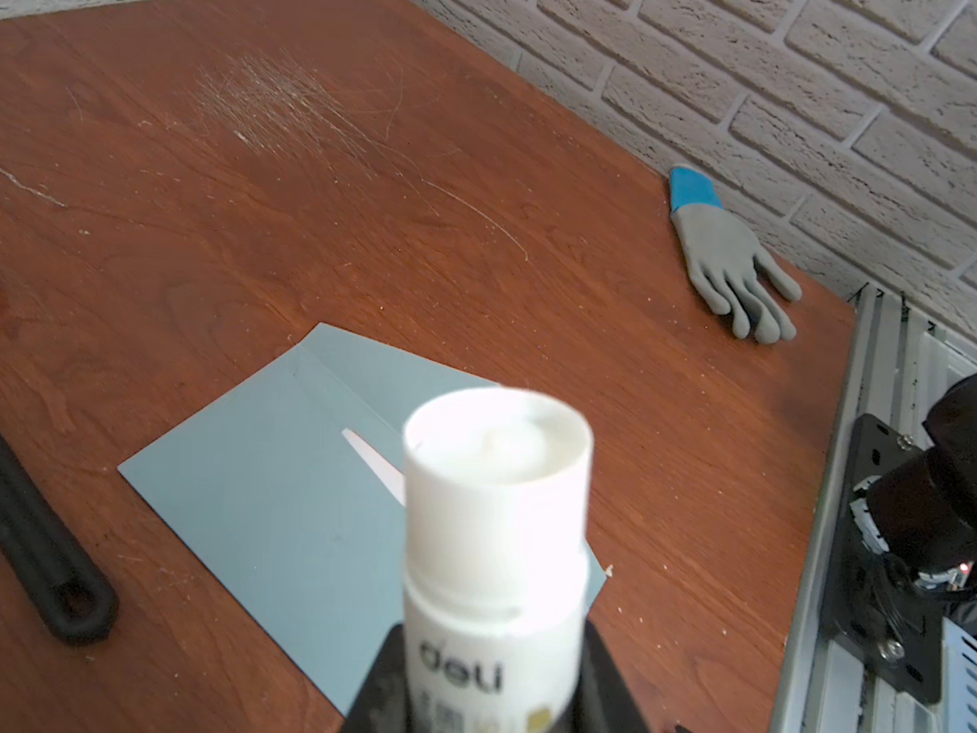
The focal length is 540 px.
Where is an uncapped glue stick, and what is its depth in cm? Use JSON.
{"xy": [497, 543], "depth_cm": 6.2}
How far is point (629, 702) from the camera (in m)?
0.073
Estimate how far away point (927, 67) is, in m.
0.492
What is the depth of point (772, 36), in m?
0.544
